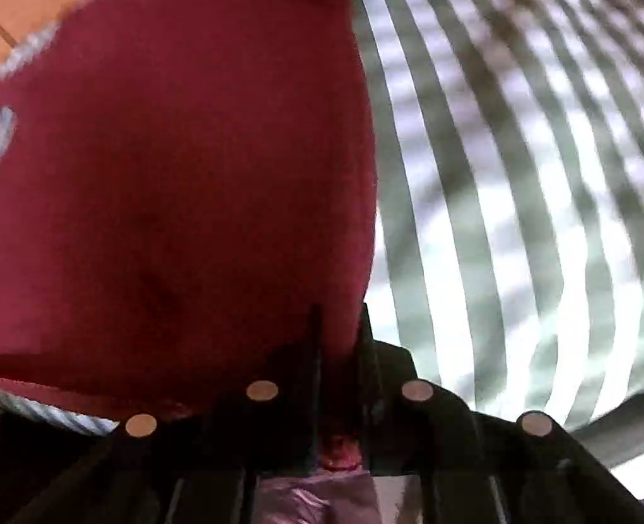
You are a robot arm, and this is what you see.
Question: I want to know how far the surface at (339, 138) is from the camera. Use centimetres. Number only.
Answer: 17.9

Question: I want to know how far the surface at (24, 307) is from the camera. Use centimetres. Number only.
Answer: 20.2

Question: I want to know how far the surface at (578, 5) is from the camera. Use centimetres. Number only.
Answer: 18.4

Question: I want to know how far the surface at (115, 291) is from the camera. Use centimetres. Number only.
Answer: 17.8

